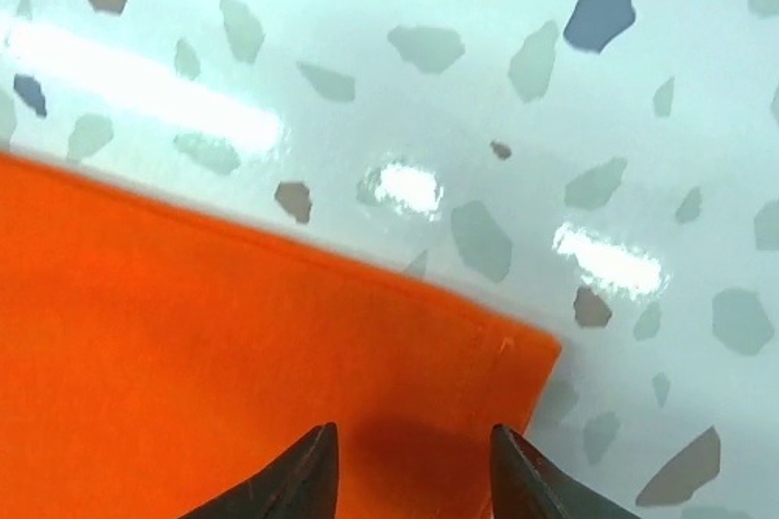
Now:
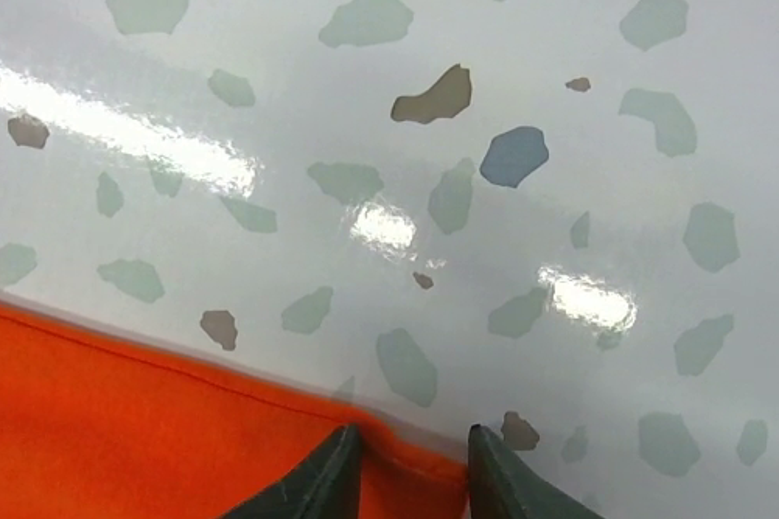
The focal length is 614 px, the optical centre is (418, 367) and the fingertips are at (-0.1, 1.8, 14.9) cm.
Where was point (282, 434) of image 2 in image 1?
[355, 308]
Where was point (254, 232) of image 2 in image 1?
[331, 101]
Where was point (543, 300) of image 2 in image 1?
[622, 171]
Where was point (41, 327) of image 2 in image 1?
[117, 199]
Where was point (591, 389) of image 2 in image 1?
[666, 264]
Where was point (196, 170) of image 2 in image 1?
[275, 34]
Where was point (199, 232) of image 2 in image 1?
[276, 100]
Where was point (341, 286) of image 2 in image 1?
[418, 157]
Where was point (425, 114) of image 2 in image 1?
out of view
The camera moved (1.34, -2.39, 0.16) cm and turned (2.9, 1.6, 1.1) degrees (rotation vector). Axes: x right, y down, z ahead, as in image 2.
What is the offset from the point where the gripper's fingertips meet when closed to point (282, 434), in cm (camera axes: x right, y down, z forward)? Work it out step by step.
In image 1: (355, 308)
Lens distortion: small
Corrected for the turn = (355, 308) rotated by (-2.9, -1.6, -1.1) degrees = (337, 340)
Parallax in y = 340 - 434 = -94 px
Pixels from centre = 340 - 367 = -27 px
Depth = (focal length * move down - pixels from centre * move ahead) / parallax = (614 * (-2.39) - (-27) * 0.16) / (-94) = (-1467.46 - (-4.32)) / (-94) = -1463.14 / (-94) = 15.6 cm
Right of the camera = (x - centre x) * depth / focal length = (282 - 418) * 15.6 / 614 = -3.5 cm
Down from the camera = (y - centre y) * depth / focal length = (434 - 367) * 15.6 / 614 = 1.7 cm
Offset = (right, down, depth) - fingertips = (-3.5, 1.7, 15.6) - (-0.1, 1.8, 14.9) = (-3.4, -0.1, 0.7) cm
Between the fingers? maybe
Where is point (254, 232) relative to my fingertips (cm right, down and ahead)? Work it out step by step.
In image 1: (331, 101)
Lens distortion: small
Corrected for the turn = (331, 101) rotated by (-2.9, -1.6, -1.1) degrees = (311, 138)
Parallax in y = 138 - 232 = -94 px
Pixels from centre = 138 - 367 = -229 px
Depth = (focal length * move down - pixels from centre * move ahead) / parallax = (614 * (-2.39) - (-229) * 0.16) / (-94) = (-1467.46 - (-36.64)) / (-94) = -1430.82 / (-94) = 15.2 cm
Right of the camera = (x - centre x) * depth / focal length = (254 - 418) * 15.2 / 614 = -4.1 cm
Down from the camera = (y - centre y) * depth / focal length = (232 - 367) * 15.2 / 614 = -3.3 cm
Offset = (right, down, depth) - fingertips = (-4.1, -3.3, 15.2) - (-0.1, 1.8, 14.9) = (-4.0, -5.1, 0.3) cm
Between the fingers? no
